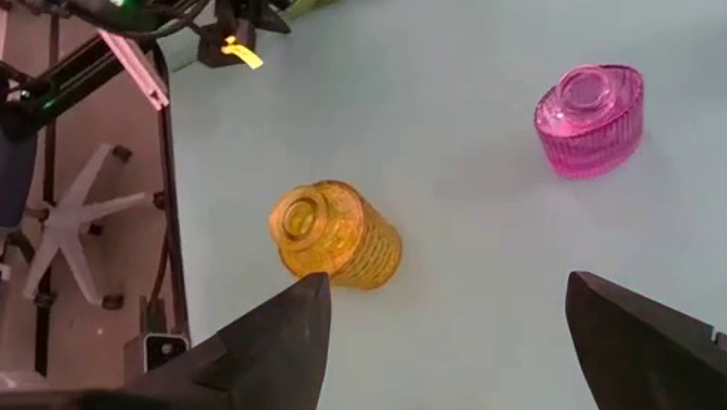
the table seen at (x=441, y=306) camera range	14.0 inches
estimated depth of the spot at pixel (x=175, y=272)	19.5 inches
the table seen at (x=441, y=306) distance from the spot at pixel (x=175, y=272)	11.1 inches
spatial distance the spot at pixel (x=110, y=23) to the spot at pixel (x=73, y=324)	72.4 inches
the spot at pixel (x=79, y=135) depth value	91.7 inches
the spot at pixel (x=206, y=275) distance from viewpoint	18.7 inches
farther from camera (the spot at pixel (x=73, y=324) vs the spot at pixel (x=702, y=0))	the spot at pixel (x=73, y=324)
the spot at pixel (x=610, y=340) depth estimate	3.2 inches
